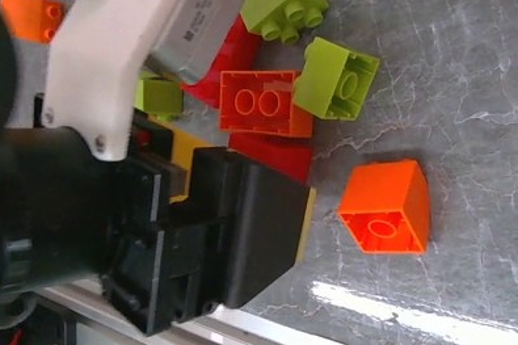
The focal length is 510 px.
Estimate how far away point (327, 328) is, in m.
0.278
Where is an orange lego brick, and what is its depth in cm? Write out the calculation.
Location: (384, 209)
Edge pixels: (340, 206), (429, 206)
Apparent size = 429 - 340 = 89 px
Actual size: about 4.0 cm
Depth = focal length * actual size / apparent size = 510 * 4.0 / 89 = 22.9 cm
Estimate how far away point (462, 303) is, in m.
0.234
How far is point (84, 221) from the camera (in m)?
0.163
